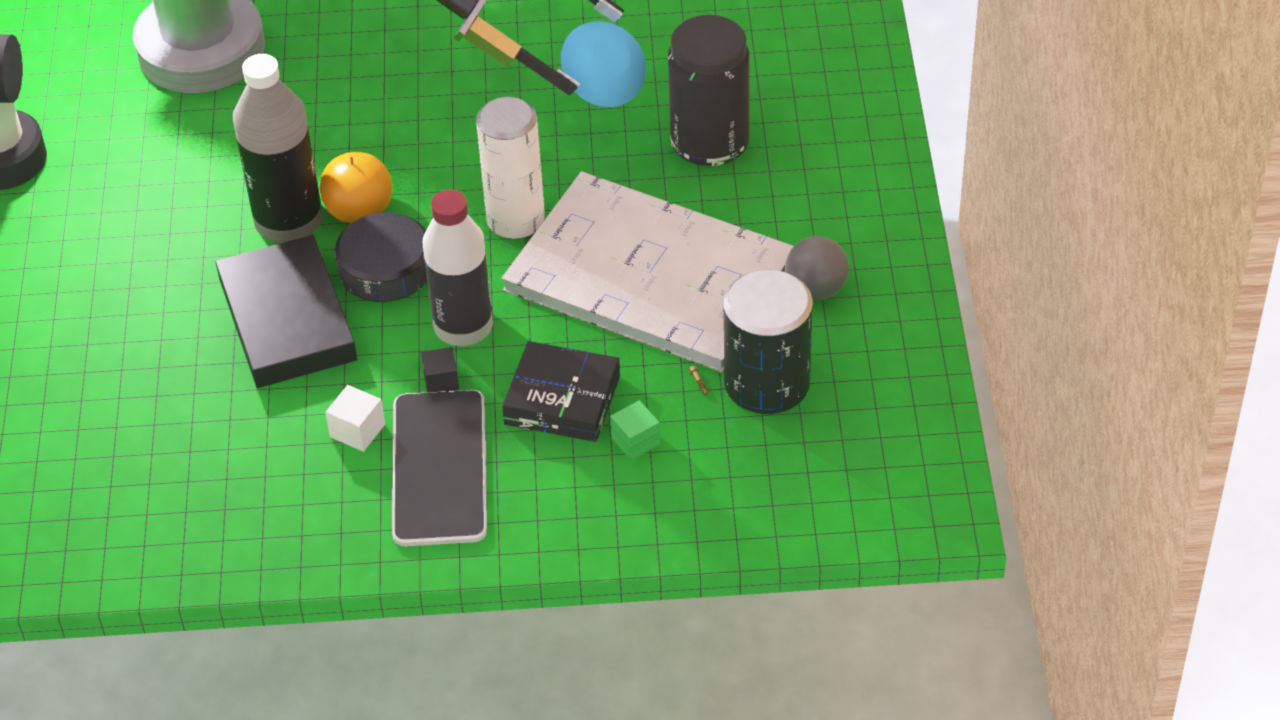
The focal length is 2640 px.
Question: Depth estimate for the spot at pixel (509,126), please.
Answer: Approximately 7.6 feet

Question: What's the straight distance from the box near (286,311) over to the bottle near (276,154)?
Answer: Approximately 0.5 feet

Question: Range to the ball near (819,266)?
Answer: Approximately 7.5 feet

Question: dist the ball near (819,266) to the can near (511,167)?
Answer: Approximately 0.9 feet

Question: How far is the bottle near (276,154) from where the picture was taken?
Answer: Approximately 7.6 feet

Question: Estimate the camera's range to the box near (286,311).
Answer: Approximately 7.6 feet

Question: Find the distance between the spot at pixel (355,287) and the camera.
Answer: Approximately 7.7 feet

